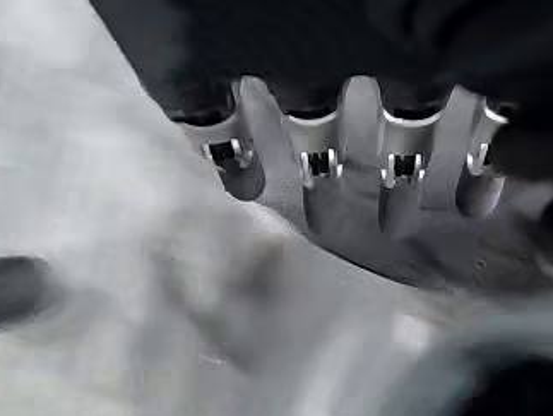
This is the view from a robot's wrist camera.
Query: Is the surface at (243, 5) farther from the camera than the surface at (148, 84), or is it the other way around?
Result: the surface at (148, 84)
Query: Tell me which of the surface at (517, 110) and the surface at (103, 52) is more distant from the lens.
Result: the surface at (103, 52)
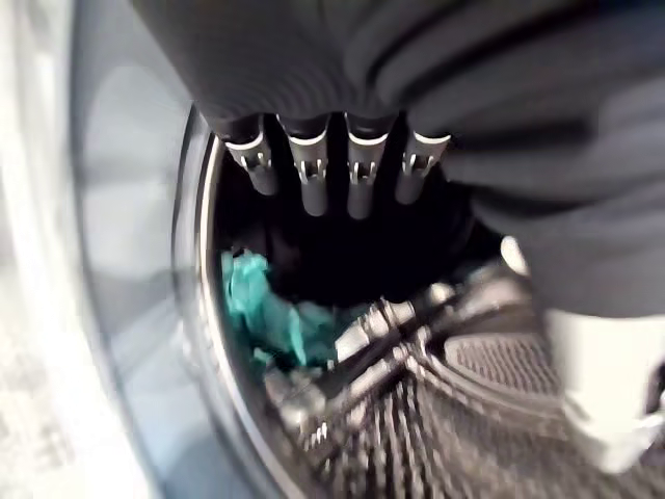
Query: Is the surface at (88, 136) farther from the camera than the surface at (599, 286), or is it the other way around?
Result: the surface at (88, 136)
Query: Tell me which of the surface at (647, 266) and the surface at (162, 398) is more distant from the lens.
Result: the surface at (162, 398)
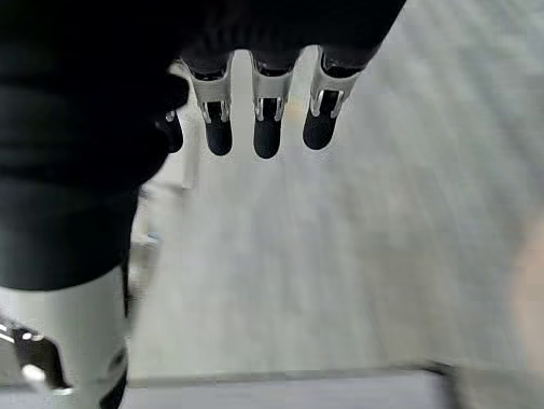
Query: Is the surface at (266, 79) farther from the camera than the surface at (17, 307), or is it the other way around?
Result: the surface at (266, 79)
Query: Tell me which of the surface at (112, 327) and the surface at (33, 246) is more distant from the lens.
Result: the surface at (112, 327)
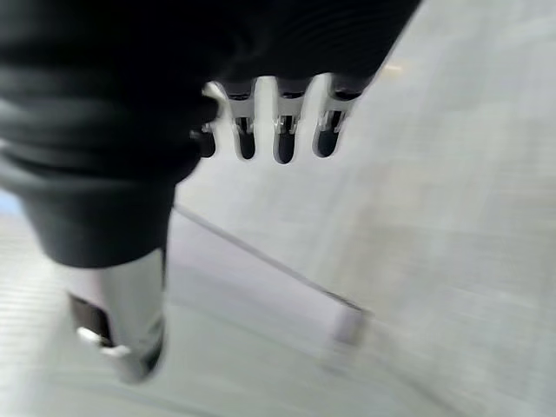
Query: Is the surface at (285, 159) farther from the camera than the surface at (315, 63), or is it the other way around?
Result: the surface at (285, 159)
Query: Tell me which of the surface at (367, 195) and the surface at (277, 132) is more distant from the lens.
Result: the surface at (367, 195)
